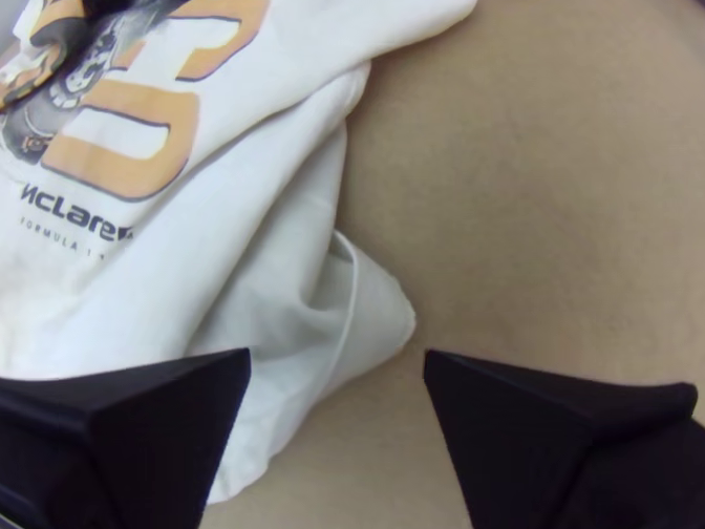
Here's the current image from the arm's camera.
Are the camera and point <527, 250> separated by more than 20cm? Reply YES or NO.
NO
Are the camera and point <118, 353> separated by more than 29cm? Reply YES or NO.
NO
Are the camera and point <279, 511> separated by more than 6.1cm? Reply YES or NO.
YES
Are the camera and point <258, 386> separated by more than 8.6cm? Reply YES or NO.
YES
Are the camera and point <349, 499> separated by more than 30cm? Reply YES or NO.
NO
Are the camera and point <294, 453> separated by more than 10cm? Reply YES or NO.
YES
